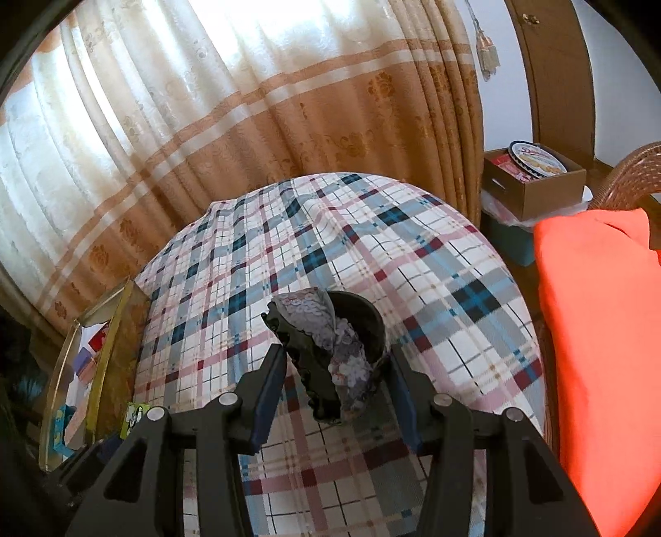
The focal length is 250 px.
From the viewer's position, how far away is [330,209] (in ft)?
0.822

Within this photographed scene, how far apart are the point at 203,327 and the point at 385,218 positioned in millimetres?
196

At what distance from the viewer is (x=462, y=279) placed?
0.143 metres

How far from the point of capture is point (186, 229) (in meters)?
0.411

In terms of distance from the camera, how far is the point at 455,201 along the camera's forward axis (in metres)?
0.695

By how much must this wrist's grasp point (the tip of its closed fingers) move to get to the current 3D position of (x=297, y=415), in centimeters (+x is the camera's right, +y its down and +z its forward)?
(-2.1, 3.8, 0.1)

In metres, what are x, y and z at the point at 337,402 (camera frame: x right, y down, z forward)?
(0.002, 0.048, 0.097)

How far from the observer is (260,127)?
0.452m

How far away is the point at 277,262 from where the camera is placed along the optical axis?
0.789 feet

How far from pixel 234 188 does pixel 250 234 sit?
0.313 metres

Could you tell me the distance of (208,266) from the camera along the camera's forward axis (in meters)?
0.293

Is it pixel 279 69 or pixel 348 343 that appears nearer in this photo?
pixel 348 343

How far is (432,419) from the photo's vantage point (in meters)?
0.068

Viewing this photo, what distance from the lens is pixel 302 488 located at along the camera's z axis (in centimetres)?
9.8

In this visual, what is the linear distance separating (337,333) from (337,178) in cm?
25.0

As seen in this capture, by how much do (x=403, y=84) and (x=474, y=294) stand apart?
618 millimetres

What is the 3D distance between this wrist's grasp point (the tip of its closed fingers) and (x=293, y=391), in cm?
4.0

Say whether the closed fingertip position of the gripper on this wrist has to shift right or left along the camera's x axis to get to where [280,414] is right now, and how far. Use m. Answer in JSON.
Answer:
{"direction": "left", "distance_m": 0.033}

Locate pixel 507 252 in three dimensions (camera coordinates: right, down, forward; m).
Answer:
(0.619, -0.116, 0.742)

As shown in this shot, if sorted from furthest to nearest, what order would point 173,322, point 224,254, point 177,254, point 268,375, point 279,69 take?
point 279,69 → point 177,254 → point 224,254 → point 173,322 → point 268,375

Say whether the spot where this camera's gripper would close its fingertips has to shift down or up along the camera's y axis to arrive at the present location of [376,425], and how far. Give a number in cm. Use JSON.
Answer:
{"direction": "down", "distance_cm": 3.1}

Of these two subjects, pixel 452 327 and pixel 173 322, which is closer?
pixel 452 327

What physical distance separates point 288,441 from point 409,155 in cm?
75.2

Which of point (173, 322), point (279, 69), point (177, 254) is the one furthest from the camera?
point (279, 69)

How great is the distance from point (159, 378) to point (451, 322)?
255mm

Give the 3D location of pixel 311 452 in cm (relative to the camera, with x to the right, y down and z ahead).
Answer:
(-1.1, 8.7, 11.2)

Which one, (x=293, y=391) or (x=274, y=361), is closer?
(x=274, y=361)
